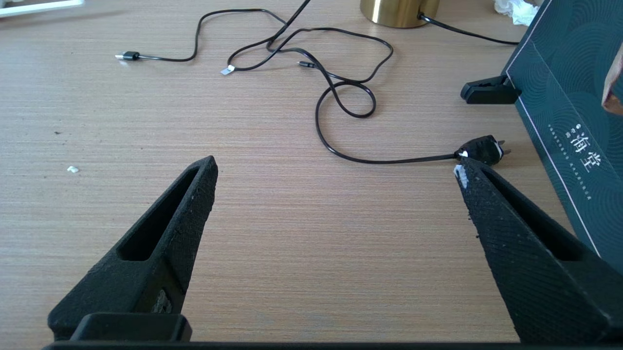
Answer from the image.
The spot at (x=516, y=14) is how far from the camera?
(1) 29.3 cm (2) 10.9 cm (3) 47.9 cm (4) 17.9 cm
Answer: 3
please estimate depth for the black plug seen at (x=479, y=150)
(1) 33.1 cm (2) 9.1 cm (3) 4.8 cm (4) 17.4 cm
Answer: 1
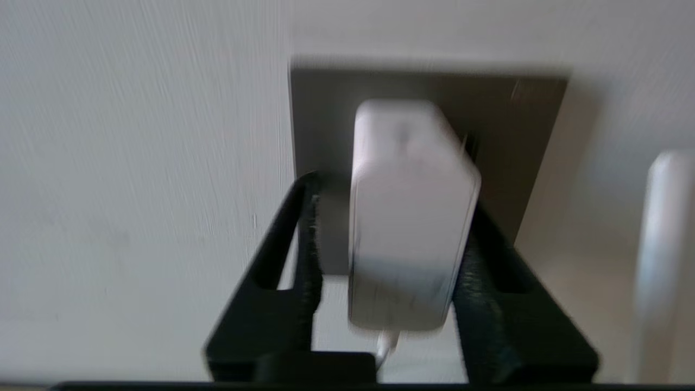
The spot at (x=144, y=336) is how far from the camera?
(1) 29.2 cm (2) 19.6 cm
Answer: 2
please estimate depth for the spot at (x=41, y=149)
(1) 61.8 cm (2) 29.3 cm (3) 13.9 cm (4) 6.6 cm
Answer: 3
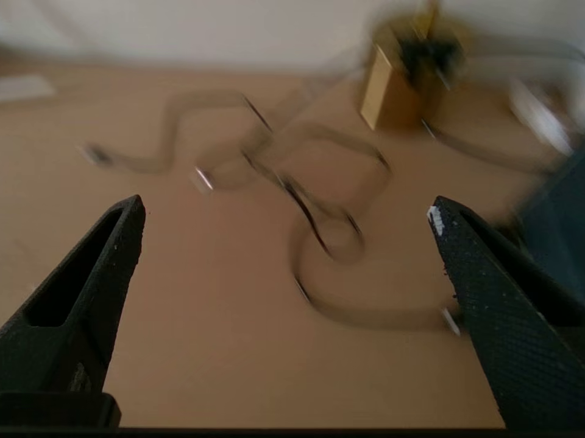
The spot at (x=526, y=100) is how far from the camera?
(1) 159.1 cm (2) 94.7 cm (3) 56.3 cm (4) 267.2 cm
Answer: 3
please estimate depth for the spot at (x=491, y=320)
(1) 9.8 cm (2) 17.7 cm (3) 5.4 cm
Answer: 1
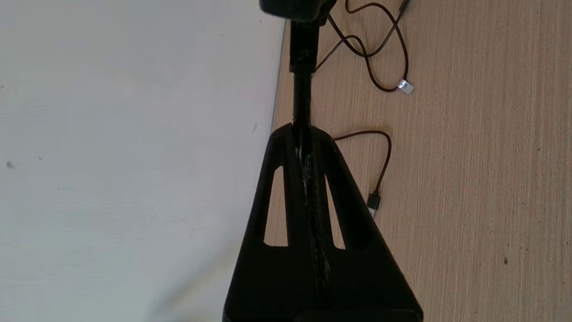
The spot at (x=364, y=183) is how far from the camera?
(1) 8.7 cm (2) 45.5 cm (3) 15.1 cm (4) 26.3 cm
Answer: 2
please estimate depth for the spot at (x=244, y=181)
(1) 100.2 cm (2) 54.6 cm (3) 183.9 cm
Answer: 2
